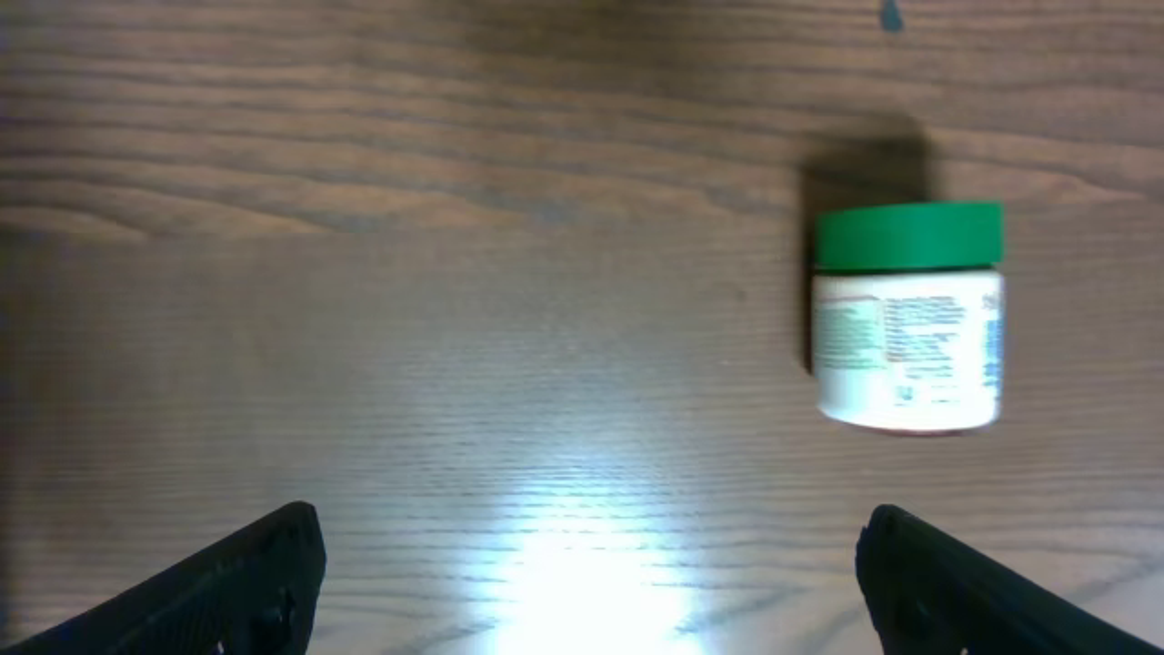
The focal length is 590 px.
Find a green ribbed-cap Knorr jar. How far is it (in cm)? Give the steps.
Pixel: (906, 281)
Opposite edges: (908, 204), (908, 432)
Apparent span = 432 - 204 = 228 px
Physical span: about 8.0 cm
Depth = focal length * physical span / apparent span = 590 * 8.0 / 228 = 20.7 cm
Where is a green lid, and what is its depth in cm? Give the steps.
Pixel: (928, 235)
Opposite edges: (816, 240), (1003, 233)
Apparent span = sqrt((1003 - 816)^2 + (240 - 233)^2) = 187 px
Physical span: about 6.6 cm
Depth = focal length * physical span / apparent span = 590 * 6.6 / 187 = 20.8 cm
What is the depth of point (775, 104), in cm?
25.7
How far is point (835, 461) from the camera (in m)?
0.28
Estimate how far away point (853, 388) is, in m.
0.21
